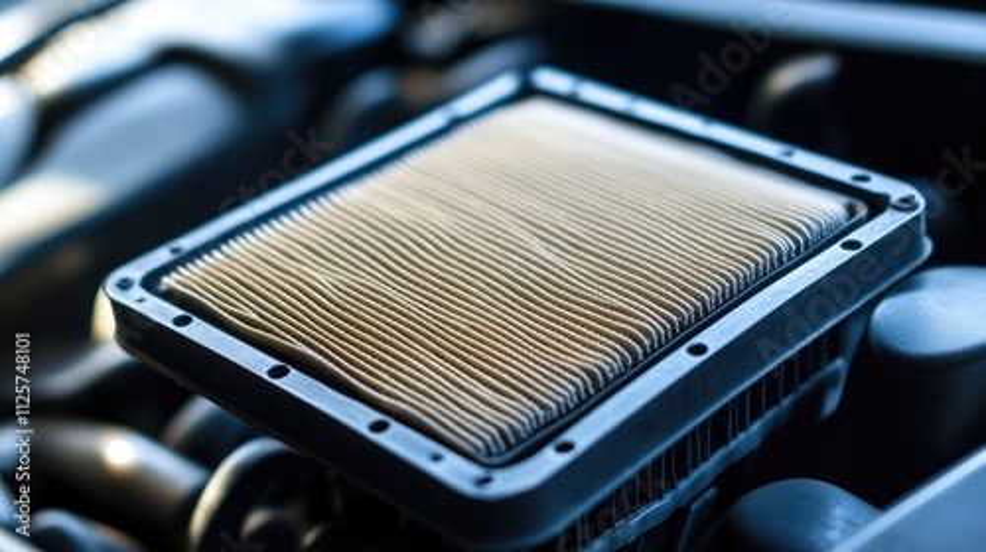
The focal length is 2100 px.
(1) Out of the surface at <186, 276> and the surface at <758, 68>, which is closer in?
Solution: surface at <186, 276>
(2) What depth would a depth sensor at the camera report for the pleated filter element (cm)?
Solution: 86.8
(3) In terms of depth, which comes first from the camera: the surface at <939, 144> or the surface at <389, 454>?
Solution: surface at <389, 454>
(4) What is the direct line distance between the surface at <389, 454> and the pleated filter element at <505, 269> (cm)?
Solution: 12.5
